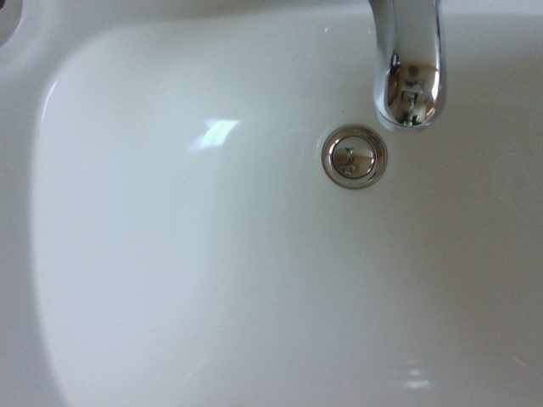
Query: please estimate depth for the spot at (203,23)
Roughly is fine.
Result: 13 in
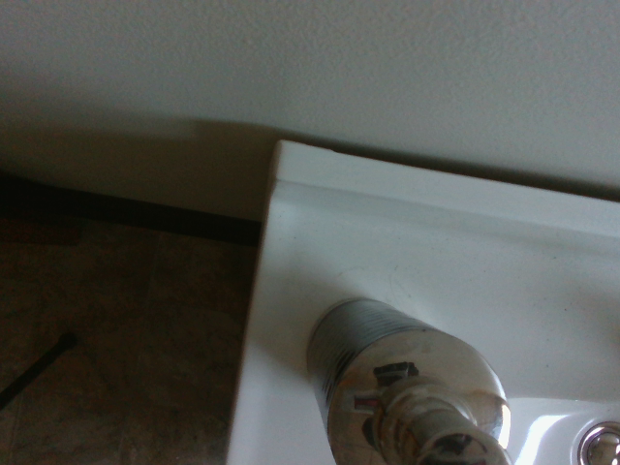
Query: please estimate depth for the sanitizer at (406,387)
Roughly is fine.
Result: 7 in
